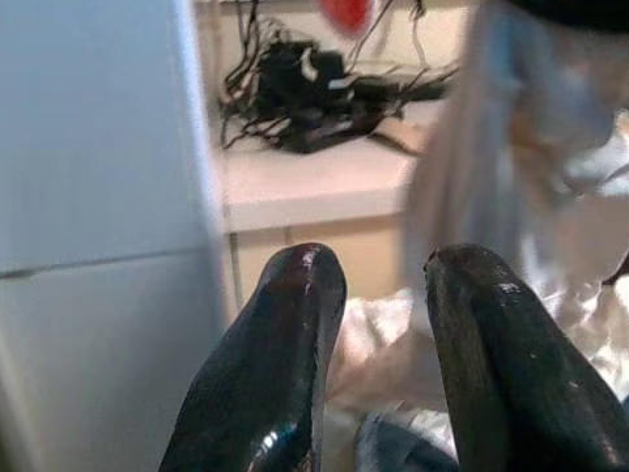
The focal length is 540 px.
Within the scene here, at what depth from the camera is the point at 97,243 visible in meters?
0.302

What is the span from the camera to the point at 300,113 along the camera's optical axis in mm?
746

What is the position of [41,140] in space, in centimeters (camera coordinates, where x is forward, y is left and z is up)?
(27.5, 14.1, 4.9)

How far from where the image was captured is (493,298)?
0.073 m

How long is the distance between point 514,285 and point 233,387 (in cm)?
4.2

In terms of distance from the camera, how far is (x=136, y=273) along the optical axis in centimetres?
31.4

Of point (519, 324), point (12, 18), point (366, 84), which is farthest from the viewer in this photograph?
point (366, 84)

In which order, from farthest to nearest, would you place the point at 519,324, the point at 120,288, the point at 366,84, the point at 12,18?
the point at 366,84 > the point at 120,288 > the point at 12,18 > the point at 519,324

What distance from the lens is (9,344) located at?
0.313 meters

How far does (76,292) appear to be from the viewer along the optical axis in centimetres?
31.0

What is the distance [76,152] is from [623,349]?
45.4cm

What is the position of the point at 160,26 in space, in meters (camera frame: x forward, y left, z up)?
(0.268, 0.079, 0.107)

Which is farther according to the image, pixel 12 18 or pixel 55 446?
pixel 55 446

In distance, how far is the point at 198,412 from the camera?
62 mm

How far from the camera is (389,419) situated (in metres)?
0.317

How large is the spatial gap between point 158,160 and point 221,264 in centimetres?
7.5

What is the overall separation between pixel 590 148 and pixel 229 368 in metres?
0.204

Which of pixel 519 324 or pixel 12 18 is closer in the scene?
pixel 519 324

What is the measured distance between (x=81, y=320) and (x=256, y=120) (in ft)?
1.764

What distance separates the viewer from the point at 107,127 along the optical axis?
0.280m

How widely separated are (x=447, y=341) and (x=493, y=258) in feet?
0.051

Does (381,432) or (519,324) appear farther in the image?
(381,432)

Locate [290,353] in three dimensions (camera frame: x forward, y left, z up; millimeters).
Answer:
(66, 3, -15)
